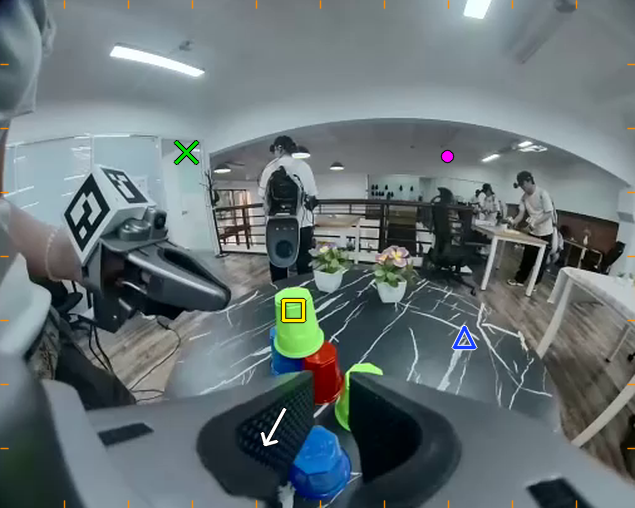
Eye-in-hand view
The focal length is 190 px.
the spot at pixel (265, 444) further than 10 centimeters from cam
No
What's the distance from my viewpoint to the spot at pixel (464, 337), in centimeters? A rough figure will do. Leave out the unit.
32
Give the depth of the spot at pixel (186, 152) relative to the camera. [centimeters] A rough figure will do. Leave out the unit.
313
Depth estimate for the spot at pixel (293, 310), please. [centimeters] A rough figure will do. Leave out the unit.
22
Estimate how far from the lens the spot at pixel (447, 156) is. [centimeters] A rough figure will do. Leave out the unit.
373
